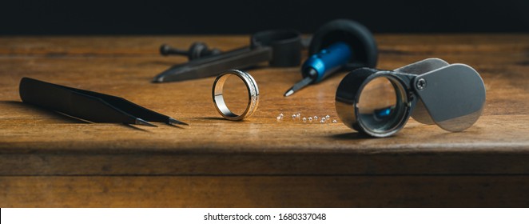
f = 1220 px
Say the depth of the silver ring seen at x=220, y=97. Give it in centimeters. 52.6
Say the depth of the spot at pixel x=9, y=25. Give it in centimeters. 88.9
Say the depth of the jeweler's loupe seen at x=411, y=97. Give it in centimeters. 47.9
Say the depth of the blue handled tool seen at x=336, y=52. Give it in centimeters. 61.9
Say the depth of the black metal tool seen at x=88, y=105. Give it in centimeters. 51.7
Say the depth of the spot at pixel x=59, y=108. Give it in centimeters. 53.4
